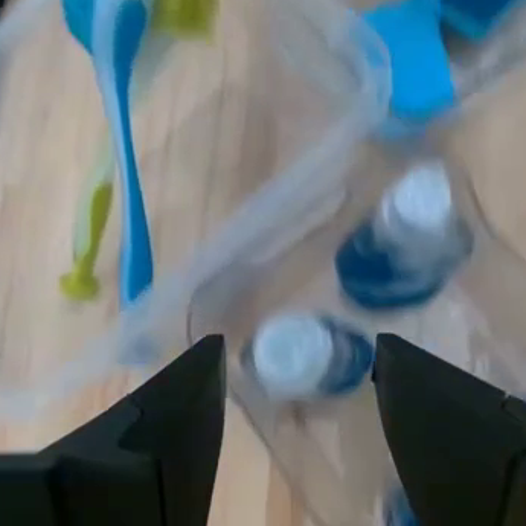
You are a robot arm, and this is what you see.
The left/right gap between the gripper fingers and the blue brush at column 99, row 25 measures 9 cm left.
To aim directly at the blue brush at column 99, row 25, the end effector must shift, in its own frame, up.
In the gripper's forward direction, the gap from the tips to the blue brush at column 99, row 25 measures 19 cm.
